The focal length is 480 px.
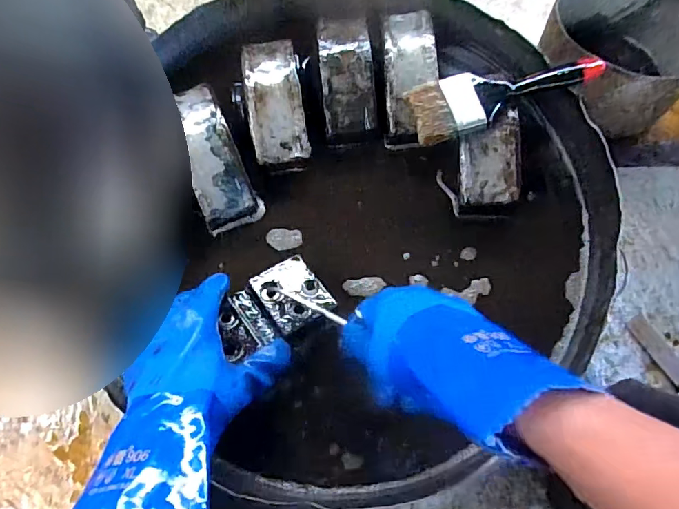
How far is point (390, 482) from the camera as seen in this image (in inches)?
18.32

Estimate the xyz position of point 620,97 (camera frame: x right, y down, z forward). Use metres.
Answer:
(0.474, -0.266, 0.821)

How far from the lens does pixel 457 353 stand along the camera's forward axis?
0.994 ft

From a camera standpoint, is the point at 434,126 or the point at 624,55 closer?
the point at 434,126

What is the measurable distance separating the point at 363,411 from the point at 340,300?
11.7 cm

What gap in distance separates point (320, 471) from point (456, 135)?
0.368 metres

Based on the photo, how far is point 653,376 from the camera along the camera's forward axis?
0.821 m

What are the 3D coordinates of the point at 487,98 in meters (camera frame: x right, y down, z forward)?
(0.153, -0.163, 0.500)

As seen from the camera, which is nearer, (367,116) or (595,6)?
(367,116)

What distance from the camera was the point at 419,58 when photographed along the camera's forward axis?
536 mm

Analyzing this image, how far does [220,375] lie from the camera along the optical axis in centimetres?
37.7

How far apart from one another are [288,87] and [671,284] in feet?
2.511

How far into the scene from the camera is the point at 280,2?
23.70 inches

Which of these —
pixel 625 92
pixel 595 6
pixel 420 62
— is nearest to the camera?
pixel 420 62

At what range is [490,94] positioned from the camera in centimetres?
50.0

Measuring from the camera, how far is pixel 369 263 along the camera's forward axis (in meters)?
0.533

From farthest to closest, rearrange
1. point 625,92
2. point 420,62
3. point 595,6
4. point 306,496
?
point 595,6
point 625,92
point 420,62
point 306,496

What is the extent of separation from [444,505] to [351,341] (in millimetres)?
472

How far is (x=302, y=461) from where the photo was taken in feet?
1.555

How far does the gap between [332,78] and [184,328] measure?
1.055ft

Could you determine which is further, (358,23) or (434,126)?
(358,23)

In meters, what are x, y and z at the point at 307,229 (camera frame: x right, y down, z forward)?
(-0.038, -0.029, 0.545)

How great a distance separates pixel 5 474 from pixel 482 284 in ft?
2.833
